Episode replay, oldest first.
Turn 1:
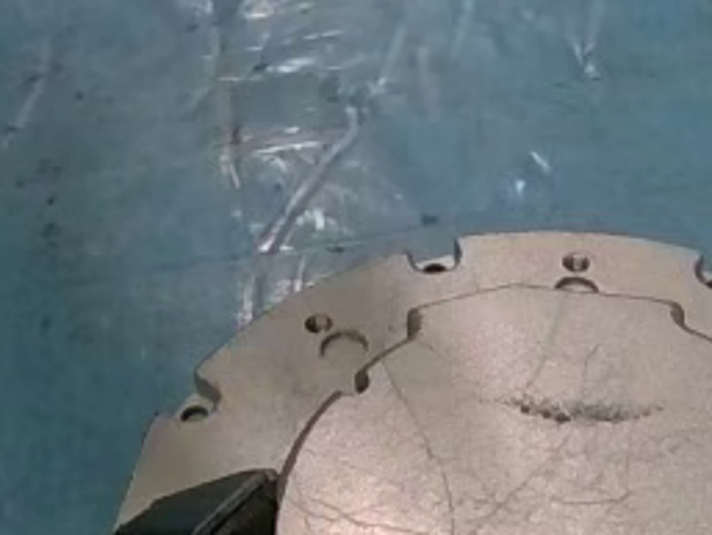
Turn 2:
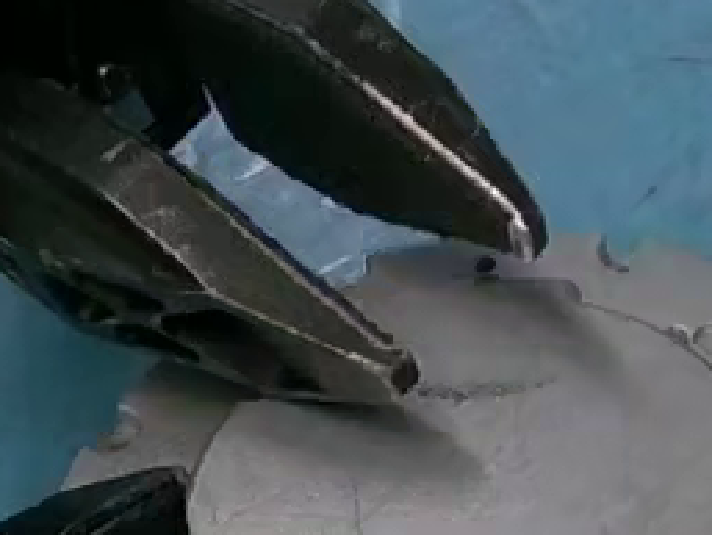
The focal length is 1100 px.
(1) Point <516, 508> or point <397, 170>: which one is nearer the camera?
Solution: point <516, 508>
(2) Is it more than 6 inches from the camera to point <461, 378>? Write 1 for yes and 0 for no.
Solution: 0
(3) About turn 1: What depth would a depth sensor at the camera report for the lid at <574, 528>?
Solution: ~3.6 inches
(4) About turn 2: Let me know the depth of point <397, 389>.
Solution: ~3.8 inches
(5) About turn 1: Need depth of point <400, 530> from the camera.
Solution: ~3.6 inches
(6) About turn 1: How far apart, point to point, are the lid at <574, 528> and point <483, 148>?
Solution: ~4.4 inches
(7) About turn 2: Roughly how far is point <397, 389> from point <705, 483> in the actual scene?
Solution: ~1.1 inches
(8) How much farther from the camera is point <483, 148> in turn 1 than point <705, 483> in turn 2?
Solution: 4.2 inches
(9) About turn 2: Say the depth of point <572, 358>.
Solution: ~3.9 inches
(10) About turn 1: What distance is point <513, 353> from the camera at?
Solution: ~4.2 inches
